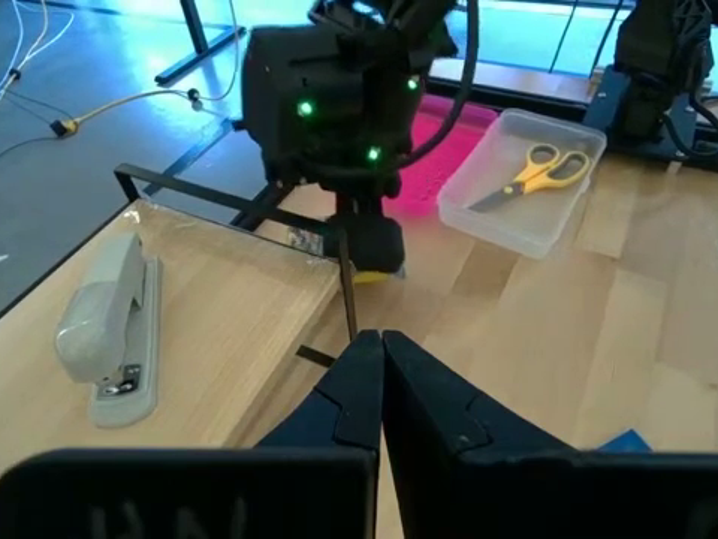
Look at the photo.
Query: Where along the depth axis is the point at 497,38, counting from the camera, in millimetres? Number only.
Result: 2674
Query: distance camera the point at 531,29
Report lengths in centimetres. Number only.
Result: 271.4
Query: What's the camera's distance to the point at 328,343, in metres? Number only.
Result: 0.461
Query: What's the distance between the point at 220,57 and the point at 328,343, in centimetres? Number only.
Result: 291.6
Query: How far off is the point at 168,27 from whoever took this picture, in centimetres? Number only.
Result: 325.9
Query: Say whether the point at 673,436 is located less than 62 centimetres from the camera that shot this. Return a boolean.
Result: true
